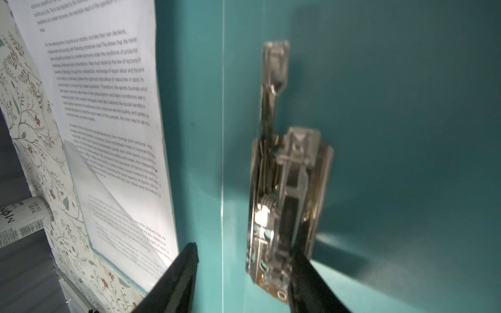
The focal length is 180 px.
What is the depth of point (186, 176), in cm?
12.4
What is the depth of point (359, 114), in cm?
6.8
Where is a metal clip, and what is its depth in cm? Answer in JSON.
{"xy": [277, 218], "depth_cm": 7.6}
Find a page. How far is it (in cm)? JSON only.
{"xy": [89, 40], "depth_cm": 13.5}
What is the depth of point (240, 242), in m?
0.117
